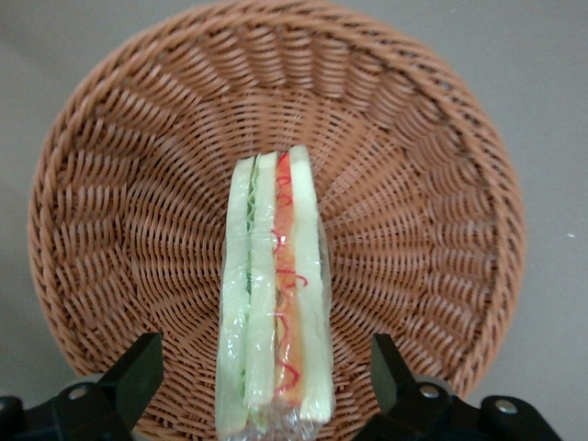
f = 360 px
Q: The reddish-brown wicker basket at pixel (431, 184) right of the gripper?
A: Yes
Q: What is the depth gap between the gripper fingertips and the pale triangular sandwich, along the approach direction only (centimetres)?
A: 0.8 cm
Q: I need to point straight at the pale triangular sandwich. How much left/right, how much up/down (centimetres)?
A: Right 0.1 cm / up 1.9 cm
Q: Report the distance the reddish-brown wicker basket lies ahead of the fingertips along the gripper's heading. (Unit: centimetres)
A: 7.9 cm
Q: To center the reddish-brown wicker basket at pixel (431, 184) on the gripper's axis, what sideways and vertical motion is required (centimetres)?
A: Right 10.0 cm / up 6.7 cm
